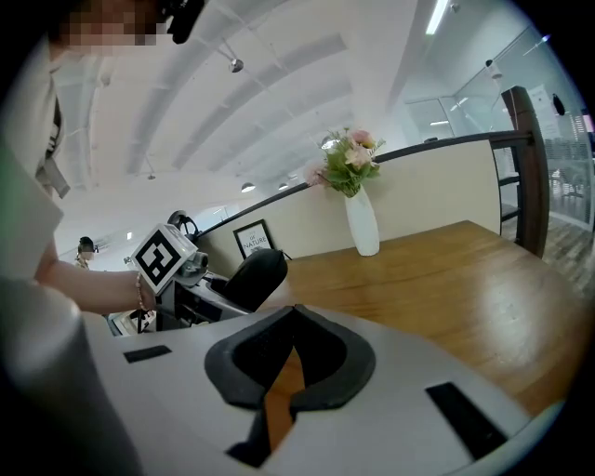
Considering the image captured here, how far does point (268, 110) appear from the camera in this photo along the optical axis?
2.747m

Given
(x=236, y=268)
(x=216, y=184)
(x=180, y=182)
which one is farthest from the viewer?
(x=216, y=184)

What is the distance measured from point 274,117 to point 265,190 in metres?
2.990

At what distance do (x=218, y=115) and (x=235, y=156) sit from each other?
5.593 ft

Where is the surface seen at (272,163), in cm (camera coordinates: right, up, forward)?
(-87.3, 275.9, 496.2)

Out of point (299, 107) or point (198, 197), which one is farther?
point (198, 197)

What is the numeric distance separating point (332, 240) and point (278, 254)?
1.171ft

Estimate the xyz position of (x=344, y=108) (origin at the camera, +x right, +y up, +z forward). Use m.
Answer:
(1.399, 3.667, 3.096)

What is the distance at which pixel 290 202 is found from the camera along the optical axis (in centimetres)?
55.3

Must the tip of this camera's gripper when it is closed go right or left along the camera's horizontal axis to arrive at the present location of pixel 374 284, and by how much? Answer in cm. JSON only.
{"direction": "right", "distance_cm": 16.8}

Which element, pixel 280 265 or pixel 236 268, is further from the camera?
pixel 236 268

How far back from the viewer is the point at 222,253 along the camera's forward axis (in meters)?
0.775

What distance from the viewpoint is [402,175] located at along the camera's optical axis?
367 millimetres

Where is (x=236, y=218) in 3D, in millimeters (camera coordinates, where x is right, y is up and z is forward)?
(-304, 91, 688)

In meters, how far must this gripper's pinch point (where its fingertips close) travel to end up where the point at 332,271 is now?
0.289

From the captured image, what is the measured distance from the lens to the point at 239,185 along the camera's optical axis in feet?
17.010

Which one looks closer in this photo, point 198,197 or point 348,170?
point 348,170

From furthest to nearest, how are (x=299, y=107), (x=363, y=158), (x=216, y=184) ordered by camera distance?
1. (x=216, y=184)
2. (x=299, y=107)
3. (x=363, y=158)

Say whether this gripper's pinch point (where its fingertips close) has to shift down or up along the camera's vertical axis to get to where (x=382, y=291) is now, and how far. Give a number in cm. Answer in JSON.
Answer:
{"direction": "down", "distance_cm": 5.2}

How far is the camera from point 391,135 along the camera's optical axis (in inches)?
93.94

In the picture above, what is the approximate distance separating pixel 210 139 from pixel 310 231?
424.4cm

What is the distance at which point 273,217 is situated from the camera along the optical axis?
0.597 meters

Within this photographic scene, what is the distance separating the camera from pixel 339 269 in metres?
0.371

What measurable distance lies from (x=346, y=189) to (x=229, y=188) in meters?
5.485

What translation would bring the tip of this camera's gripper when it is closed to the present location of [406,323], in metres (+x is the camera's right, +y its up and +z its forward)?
(0.163, -0.070, 0.041)

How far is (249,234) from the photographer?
0.613m

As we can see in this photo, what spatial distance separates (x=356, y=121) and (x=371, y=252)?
4.904m
